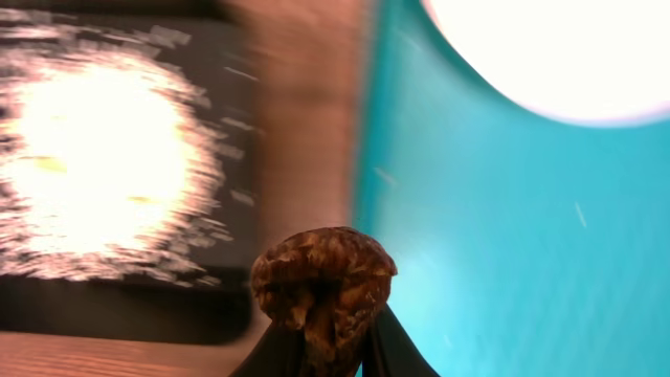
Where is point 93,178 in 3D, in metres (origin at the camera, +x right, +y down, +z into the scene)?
(-0.146, -0.007, 0.203)

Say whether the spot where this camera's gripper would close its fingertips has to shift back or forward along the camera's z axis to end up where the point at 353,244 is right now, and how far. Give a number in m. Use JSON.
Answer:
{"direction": "back", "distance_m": 0.021}

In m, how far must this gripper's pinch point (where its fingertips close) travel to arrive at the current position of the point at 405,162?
0.12

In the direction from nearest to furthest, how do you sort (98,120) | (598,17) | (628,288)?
(598,17) → (98,120) → (628,288)

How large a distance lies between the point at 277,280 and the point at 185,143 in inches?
5.80

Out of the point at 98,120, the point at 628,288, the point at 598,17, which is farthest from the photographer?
the point at 628,288

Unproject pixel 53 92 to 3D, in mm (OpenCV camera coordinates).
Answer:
(-158, -54, 188)

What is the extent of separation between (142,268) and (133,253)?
12 millimetres

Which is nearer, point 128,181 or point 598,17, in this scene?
point 598,17

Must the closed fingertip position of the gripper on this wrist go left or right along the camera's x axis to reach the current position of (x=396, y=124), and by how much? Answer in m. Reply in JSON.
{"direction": "right", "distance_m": 0.034}

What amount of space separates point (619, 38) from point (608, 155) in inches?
2.44

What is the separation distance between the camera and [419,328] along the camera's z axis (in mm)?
233

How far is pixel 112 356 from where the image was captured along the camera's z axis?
0.26 meters

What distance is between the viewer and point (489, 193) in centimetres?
20.0

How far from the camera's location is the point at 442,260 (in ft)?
0.71

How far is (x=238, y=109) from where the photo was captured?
188 mm

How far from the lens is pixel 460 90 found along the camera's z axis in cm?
18.2

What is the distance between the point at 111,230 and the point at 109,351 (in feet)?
0.35

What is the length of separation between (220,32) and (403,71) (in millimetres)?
98

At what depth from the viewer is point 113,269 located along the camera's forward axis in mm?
225

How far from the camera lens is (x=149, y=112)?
0.19 metres

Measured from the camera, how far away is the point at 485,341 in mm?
235

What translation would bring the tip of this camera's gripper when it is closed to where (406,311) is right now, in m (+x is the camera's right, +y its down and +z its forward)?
(0.049, 0.049, 0.134)

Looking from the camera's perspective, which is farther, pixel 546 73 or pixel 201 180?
pixel 201 180

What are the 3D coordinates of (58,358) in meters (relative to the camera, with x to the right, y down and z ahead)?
(-0.210, 0.128, 0.255)

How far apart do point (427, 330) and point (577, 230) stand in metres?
0.11
